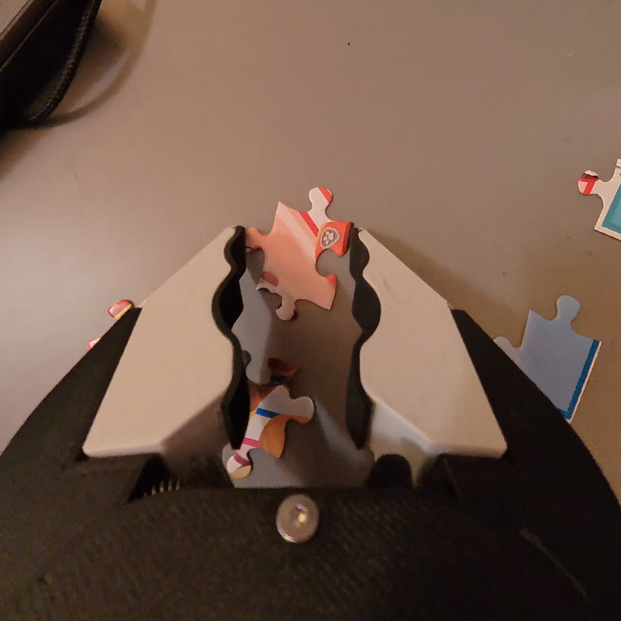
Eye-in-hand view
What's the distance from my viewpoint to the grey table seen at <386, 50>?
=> approximately 147 millimeters
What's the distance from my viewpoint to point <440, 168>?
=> approximately 151 millimeters
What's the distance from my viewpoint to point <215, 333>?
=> approximately 86 millimeters
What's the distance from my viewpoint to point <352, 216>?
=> approximately 152 millimeters
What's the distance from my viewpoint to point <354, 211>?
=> approximately 151 millimeters
